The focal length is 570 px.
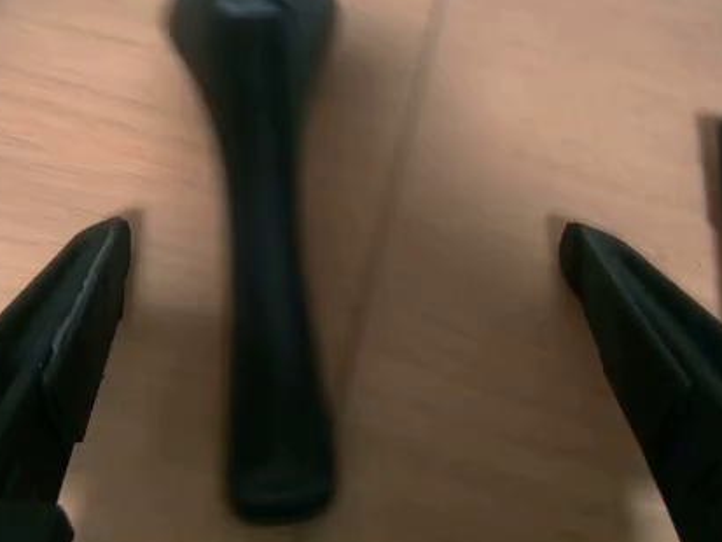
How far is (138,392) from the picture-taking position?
0.125 m

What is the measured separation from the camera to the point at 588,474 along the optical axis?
13.2 centimetres

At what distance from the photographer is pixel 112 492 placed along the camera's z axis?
0.390 feet

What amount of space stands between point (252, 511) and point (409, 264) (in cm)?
6.7

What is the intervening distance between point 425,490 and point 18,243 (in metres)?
0.110

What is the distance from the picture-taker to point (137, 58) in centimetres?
14.5

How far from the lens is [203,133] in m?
0.142

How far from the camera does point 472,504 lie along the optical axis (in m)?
0.128

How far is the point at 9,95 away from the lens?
0.139m

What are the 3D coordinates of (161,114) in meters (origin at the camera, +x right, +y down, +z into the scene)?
(-0.052, -0.040, 0.142)

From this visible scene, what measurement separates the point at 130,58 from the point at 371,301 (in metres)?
0.090

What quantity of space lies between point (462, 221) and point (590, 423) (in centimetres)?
5.5

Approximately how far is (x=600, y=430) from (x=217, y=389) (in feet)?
0.285

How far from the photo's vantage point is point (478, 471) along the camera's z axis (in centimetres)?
13.0

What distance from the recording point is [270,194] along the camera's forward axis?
133 mm

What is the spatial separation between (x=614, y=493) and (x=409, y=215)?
0.077 metres

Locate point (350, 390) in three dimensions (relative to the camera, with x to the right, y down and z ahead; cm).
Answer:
(-0.3, 2.7, 13.2)

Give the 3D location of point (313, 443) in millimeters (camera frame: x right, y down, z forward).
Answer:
(-10, 36, 122)
